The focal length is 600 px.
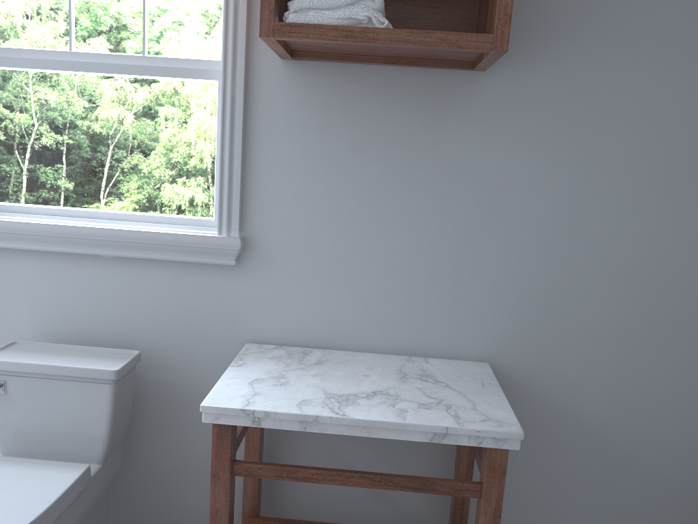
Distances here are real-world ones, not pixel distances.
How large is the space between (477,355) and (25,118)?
44.3 ft

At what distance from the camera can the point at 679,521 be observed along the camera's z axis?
6.94 ft

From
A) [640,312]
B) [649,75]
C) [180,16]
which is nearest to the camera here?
[649,75]

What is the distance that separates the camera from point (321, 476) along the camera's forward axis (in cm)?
161

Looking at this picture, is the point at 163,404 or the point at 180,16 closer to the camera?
the point at 163,404

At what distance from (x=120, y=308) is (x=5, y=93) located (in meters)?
13.0

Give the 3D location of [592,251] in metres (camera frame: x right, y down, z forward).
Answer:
(0.79, -0.03, 1.98)

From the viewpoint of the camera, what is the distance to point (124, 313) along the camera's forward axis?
210 centimetres

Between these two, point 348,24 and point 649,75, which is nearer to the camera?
point 348,24

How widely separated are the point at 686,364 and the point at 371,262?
1106mm

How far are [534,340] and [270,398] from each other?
938 mm

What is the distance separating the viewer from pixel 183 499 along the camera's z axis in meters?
2.21

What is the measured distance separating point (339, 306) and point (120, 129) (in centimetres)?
1284

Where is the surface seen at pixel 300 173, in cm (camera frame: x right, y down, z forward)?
(-16, -29, 199)

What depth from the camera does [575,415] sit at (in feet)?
6.80

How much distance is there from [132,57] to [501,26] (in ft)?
3.99

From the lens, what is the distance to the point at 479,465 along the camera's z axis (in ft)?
5.70

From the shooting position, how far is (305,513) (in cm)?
219

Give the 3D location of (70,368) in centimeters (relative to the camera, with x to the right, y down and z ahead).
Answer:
(-85, 33, 185)

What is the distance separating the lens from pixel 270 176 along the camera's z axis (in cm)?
200

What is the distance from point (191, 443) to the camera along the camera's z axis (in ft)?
7.12

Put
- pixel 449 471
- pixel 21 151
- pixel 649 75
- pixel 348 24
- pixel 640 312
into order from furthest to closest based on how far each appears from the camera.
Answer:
1. pixel 21 151
2. pixel 449 471
3. pixel 640 312
4. pixel 649 75
5. pixel 348 24
